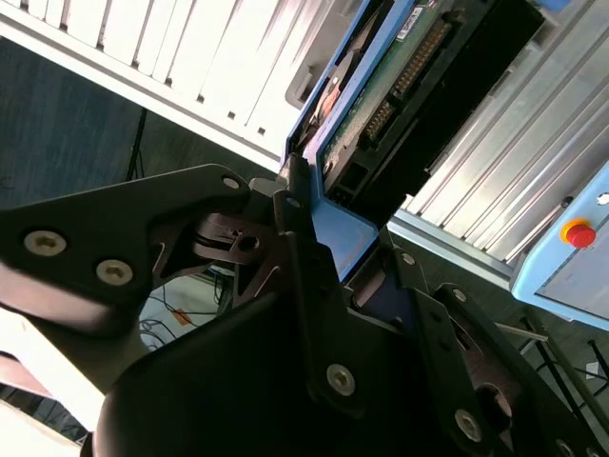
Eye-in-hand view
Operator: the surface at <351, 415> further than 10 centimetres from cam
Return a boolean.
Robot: false
